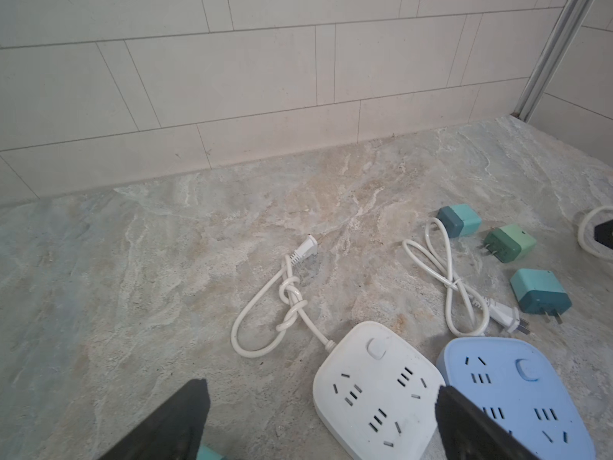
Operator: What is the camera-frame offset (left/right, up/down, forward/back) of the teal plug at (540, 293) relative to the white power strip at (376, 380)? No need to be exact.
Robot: Right: 20 centimetres / up: 6 centimetres / forward: 6 centimetres.
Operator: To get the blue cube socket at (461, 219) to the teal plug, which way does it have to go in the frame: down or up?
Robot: Down.
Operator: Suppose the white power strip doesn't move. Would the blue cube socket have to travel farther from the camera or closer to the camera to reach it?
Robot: Closer.
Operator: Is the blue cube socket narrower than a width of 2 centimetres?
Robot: Nope.
